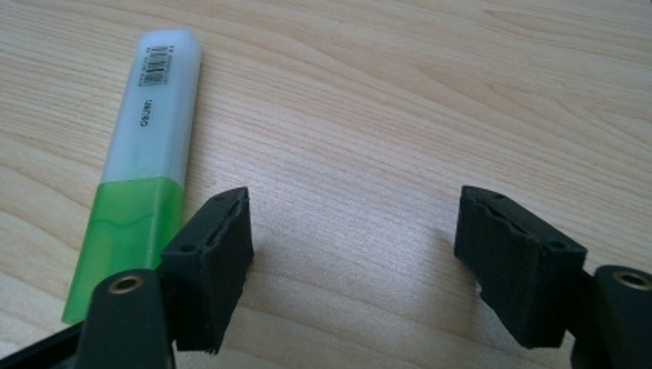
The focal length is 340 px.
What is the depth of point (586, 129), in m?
0.134
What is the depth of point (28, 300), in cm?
9.9
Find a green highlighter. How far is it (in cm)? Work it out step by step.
Position in the image: (134, 220)
Edges: (103, 169), (182, 191)
Size in the image = √((182 − 103)² + (191 − 169)²) = 82 px
Real size ≈ 2.5 cm
Depth = focal length × real size ÷ size in the image = 340 × 2.5 ÷ 82 = 10.4 cm
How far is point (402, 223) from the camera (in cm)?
11.3
